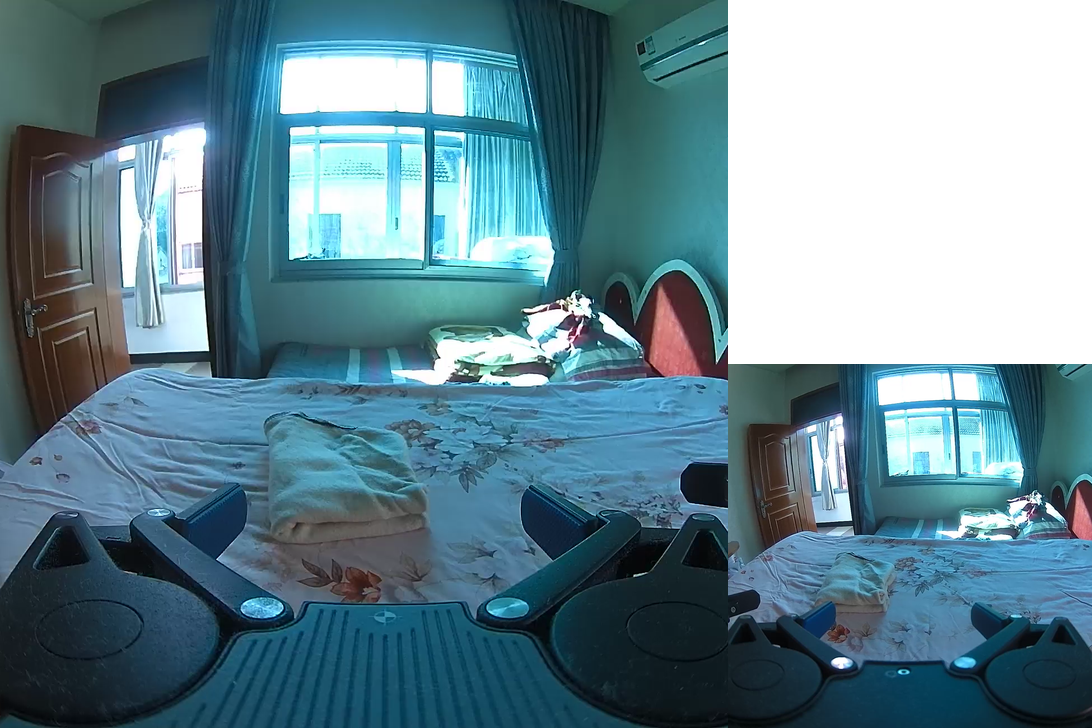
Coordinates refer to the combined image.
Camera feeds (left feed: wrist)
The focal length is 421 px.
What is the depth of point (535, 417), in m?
0.847
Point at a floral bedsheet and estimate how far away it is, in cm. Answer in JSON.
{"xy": [553, 447], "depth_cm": 72.8}
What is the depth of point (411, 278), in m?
2.346
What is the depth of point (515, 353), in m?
1.864
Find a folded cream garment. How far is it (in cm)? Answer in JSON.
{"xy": [342, 483], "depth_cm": 53.0}
